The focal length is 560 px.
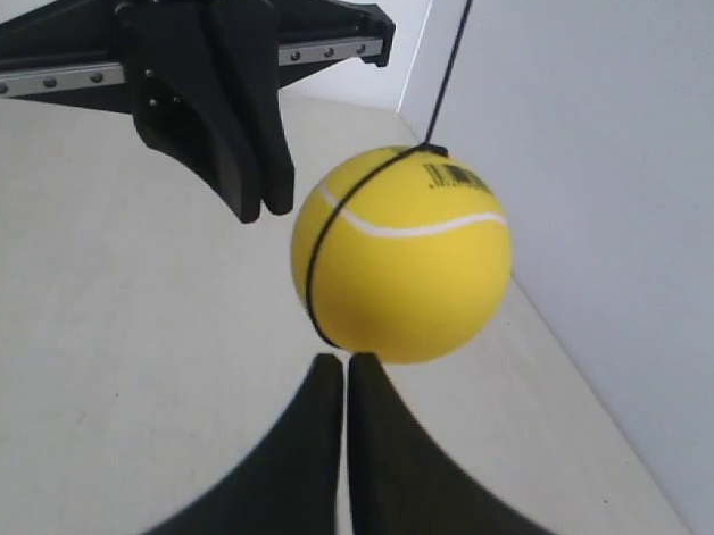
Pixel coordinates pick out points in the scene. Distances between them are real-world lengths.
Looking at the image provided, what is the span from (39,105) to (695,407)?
0.71m

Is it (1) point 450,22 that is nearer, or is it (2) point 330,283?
(2) point 330,283

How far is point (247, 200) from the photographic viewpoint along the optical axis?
0.545ft

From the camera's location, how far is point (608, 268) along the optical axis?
453 mm

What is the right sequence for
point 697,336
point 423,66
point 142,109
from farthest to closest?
point 423,66
point 697,336
point 142,109

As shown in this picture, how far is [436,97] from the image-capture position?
77.3cm

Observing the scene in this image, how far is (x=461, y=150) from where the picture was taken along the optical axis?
0.70 meters

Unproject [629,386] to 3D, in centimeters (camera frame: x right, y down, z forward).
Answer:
(20.4, 8.9, 43.0)

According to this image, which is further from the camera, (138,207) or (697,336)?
(138,207)

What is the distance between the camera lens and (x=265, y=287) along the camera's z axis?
47.2 centimetres

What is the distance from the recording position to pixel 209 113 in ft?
0.53

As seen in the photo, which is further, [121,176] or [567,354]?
[121,176]

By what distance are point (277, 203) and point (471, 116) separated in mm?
554

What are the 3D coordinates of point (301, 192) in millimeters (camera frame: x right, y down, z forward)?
(-61, -84, 620)

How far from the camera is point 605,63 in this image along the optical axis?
466 millimetres

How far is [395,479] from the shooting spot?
0.07m

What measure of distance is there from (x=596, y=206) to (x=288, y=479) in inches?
17.92

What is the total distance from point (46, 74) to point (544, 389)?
1.315 ft

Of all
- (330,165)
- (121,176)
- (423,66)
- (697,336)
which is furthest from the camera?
(423,66)

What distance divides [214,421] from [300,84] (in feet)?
2.09

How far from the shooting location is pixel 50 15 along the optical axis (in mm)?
177

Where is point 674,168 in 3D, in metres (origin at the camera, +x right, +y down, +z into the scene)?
(0.223, -0.070, 0.396)

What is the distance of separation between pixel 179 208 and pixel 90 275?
0.413 feet
